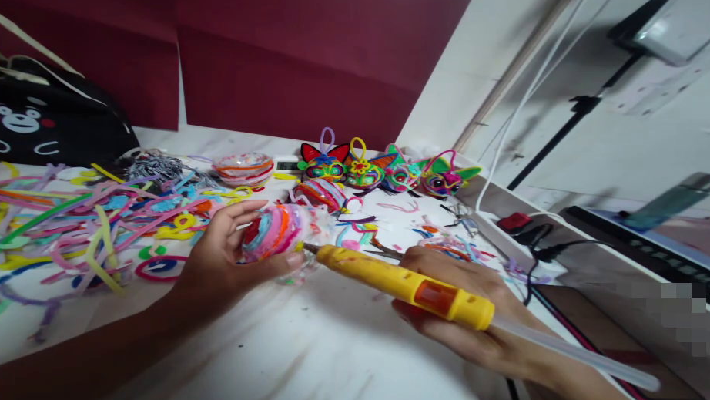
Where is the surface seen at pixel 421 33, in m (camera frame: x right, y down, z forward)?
(0.125, -0.435, 0.509)

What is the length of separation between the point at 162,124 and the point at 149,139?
0.081 metres

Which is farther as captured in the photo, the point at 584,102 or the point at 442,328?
the point at 584,102

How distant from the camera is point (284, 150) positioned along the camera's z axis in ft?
1.820

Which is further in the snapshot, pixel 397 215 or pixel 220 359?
pixel 397 215

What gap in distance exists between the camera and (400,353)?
24.1 centimetres

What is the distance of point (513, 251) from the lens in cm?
44.4

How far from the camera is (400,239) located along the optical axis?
0.421m

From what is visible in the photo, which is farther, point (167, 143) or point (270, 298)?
point (167, 143)

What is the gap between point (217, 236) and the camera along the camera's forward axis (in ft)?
0.588

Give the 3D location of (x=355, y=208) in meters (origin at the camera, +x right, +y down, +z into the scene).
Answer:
(-0.003, 0.022, 0.458)

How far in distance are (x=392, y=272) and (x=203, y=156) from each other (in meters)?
0.578

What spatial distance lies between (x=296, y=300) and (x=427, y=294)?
0.179 meters

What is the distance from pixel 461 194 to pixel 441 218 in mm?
171

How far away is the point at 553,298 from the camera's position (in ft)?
1.235

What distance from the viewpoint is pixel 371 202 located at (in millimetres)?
531

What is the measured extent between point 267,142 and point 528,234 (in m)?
0.568

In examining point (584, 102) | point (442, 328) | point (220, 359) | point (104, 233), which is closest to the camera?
point (442, 328)

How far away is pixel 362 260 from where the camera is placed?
0.154m

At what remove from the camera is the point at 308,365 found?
205 mm

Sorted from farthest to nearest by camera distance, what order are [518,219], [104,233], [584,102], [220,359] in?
[584,102] → [518,219] → [104,233] → [220,359]

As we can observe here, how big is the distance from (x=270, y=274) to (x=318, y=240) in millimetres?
51

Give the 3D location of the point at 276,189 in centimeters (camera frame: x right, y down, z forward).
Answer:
(-16.7, -3.0, 48.3)
